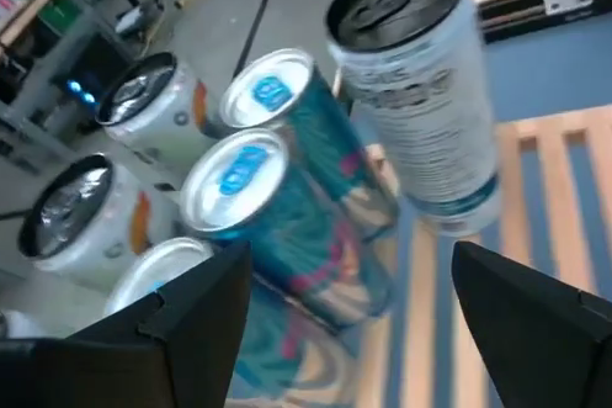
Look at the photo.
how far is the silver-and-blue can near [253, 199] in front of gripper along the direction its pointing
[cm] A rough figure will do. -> 5
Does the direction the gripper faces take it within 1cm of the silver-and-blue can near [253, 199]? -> no
